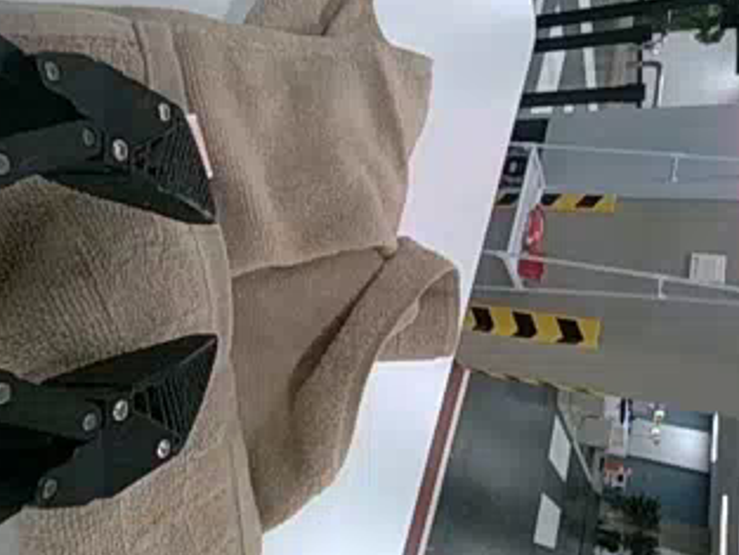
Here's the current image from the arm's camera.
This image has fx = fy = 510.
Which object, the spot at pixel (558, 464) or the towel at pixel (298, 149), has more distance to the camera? the spot at pixel (558, 464)
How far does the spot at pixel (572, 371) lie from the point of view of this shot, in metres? 2.488 m
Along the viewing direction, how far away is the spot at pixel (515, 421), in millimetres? 4451 mm
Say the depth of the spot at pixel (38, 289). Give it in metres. 0.172 m
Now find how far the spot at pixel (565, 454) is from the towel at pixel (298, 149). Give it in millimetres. 7913 mm
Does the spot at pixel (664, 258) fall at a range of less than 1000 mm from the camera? no
